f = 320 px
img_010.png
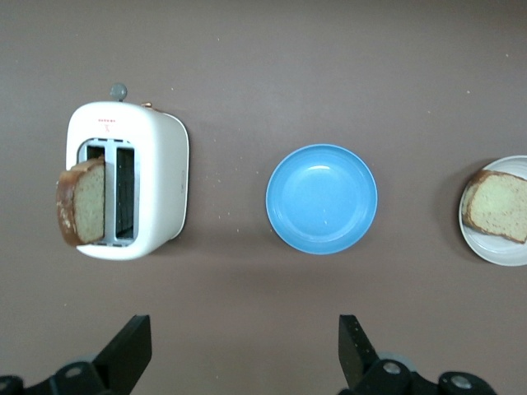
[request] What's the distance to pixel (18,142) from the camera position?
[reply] About 60.0 cm.
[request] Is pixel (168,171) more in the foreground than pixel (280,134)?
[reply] Yes.
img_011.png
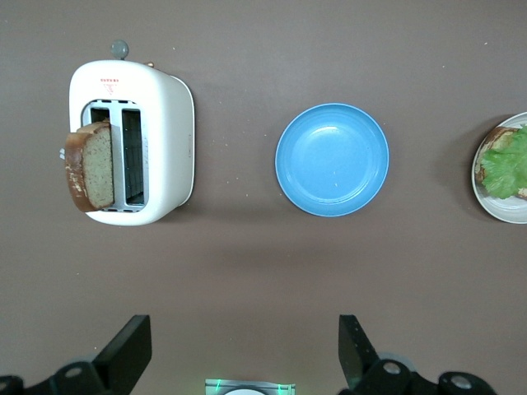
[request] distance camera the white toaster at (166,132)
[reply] About 43.1 cm.
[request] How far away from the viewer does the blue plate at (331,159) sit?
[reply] About 57.5 cm.
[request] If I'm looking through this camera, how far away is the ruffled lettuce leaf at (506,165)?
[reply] About 52.2 cm.
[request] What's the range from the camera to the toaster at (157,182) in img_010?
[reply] About 44.7 cm.
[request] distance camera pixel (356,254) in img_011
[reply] About 61.8 cm.
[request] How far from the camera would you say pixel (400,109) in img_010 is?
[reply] About 57.0 cm.
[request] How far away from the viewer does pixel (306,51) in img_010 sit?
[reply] About 56.2 cm.
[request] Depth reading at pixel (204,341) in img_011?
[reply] About 66.8 cm.
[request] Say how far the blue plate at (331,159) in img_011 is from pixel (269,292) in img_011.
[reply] About 28.9 cm.
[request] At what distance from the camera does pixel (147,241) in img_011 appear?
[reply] About 62.4 cm.
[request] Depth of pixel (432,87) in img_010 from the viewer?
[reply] About 56.3 cm.
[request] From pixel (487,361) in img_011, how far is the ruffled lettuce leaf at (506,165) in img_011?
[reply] About 42.1 cm.
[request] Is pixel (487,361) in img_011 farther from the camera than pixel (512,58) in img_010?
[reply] Yes.
